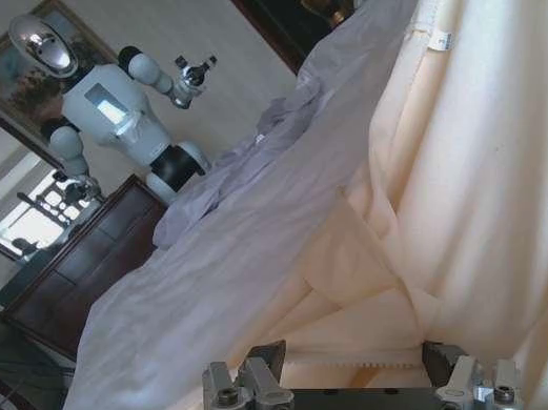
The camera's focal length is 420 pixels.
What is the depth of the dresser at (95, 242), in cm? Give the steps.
Real size ≈ 115.6 cm
Opposite edges: (29, 337), (140, 181)
Size in pixels = √((140 − 29)² + (337 − 181)²) = 191 px
Depth = focal length × real size / size in pixels = 420 × 115.6 / 191 = 254.2 cm
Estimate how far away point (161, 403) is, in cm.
43.6
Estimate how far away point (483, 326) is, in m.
0.207
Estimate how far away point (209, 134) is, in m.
3.296
